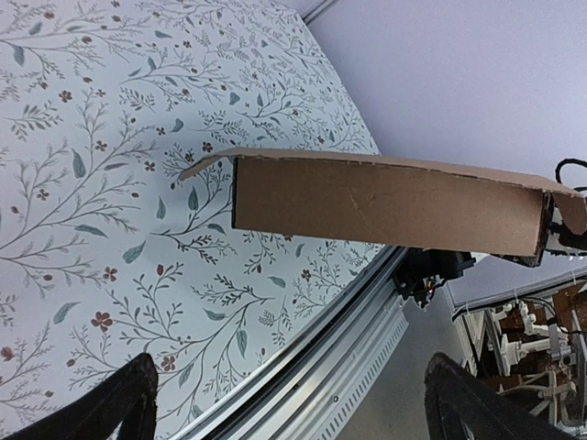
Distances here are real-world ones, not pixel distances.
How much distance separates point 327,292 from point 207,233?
0.21 meters

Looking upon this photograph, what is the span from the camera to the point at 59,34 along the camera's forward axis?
0.925ft

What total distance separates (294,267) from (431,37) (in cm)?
70.6

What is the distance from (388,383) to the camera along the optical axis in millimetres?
496

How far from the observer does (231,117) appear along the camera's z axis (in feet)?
1.49

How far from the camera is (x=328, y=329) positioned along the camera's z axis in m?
0.45

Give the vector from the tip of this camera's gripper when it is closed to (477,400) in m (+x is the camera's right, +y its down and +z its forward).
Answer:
(0.048, -0.005, -0.031)

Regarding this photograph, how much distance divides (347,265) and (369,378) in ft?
0.66

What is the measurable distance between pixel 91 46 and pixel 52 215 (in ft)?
0.79

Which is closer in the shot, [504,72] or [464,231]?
[464,231]

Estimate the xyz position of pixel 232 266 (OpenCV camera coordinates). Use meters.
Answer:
(-0.070, 0.061, 0.368)

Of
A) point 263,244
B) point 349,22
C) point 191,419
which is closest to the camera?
point 191,419

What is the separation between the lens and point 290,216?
0.24 meters

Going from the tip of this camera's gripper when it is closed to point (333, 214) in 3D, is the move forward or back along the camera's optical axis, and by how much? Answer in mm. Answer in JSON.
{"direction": "forward", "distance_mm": 139}

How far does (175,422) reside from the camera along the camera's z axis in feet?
0.81

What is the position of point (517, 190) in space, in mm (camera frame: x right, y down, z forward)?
(173, -19, 195)

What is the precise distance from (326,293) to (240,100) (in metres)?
0.34

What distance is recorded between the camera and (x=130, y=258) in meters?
0.28

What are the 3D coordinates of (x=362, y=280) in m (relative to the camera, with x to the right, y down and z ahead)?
(0.130, 0.117, 0.548)

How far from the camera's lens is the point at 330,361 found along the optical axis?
41.9 cm

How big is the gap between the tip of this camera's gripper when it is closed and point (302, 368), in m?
0.33

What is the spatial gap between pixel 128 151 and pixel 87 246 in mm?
120

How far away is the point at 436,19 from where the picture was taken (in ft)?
2.17

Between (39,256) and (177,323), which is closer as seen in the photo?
(39,256)

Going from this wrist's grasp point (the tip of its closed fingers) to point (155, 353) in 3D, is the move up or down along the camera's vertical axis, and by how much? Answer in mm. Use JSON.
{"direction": "down", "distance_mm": 81}

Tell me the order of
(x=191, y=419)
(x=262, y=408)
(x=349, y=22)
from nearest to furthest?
(x=191, y=419), (x=262, y=408), (x=349, y=22)

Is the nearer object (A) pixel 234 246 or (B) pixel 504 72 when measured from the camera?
(A) pixel 234 246
